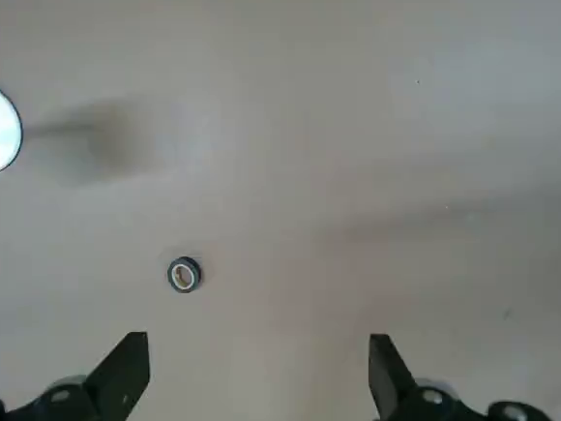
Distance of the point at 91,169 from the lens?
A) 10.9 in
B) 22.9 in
B
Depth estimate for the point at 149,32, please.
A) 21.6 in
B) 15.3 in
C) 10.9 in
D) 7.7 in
A
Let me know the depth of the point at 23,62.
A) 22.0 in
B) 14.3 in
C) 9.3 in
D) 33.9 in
A
